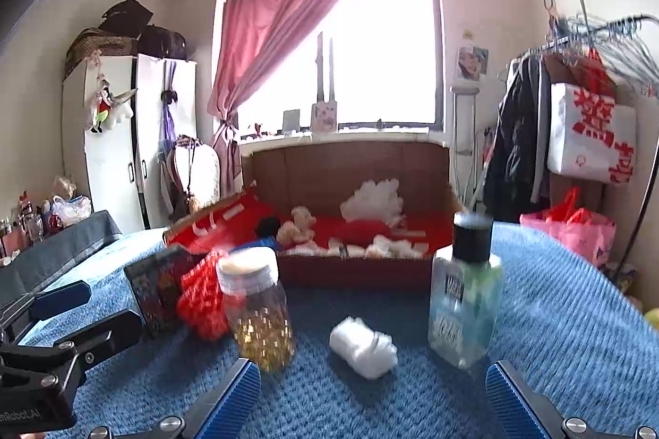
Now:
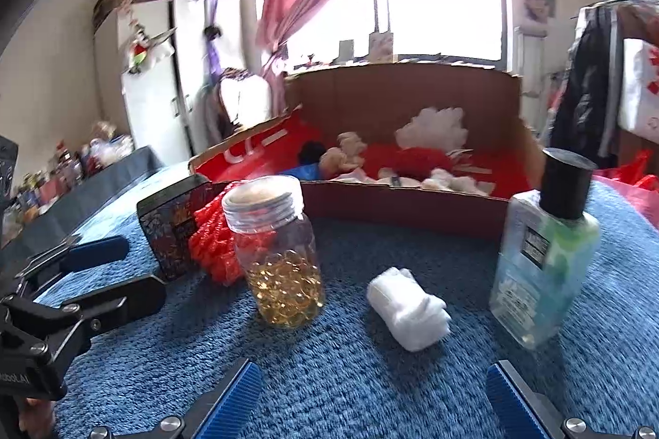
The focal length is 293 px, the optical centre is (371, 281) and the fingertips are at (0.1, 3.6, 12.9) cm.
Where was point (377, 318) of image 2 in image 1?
[338, 359]
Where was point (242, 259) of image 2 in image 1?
[232, 316]
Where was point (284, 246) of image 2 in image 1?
[262, 306]
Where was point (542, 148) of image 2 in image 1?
[464, 211]
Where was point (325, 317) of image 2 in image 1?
[298, 361]
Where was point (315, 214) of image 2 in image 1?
[284, 281]
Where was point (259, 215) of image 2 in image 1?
[246, 281]
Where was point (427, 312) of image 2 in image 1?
[378, 347]
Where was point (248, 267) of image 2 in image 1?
[234, 323]
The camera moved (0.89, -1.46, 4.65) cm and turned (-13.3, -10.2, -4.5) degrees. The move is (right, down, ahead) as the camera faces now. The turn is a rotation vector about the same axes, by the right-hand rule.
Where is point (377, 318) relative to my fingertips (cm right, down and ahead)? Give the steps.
Same point in image 1: (338, 359)
Lens distortion: too large to triangulate
Estimated depth ≈ 16.9 cm
Right of the camera = (x - centre x) * depth / focal length = (377 - 371) * 16.9 / 293 = 0.3 cm
Down from the camera = (y - centre y) * depth / focal length = (318 - 281) * 16.9 / 293 = 2.1 cm
From the fingertips = (right, down, depth) - fingertips = (0.3, 2.1, 16.9) - (0.1, 3.6, 12.9) = (0.2, -1.5, 4.0) cm
Between the fingers? no
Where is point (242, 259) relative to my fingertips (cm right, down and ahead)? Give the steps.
Same point in image 1: (232, 316)
Lens distortion: too large to triangulate
Estimated depth ≈ 14.4 cm
Right of the camera ≈ -6.8 cm
Down from the camera ≈ -1.2 cm
From the fingertips = (right, down, depth) - fingertips = (-6.8, -1.2, 14.4) - (0.1, 3.6, 12.9) = (-6.9, -4.8, 1.5) cm
Between the fingers? no
